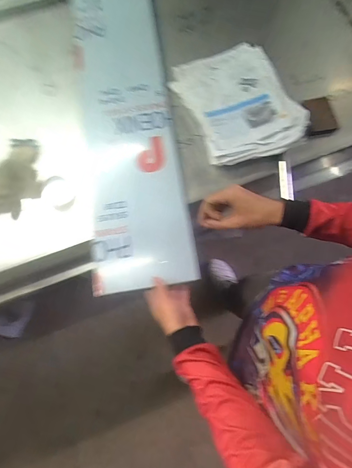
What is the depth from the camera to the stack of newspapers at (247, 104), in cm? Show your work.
Edges: (216, 54), (272, 156)
Actual size parallel to the image plane ≈ 28.9 cm
Size in pixels = √((272 − 216)² + (156 − 54)²) = 116 px
Focal length ≈ 280 px
Distance = focal length × actual size ÷ size in pixels = 280 × 28.9 ÷ 116 = 69.8 cm
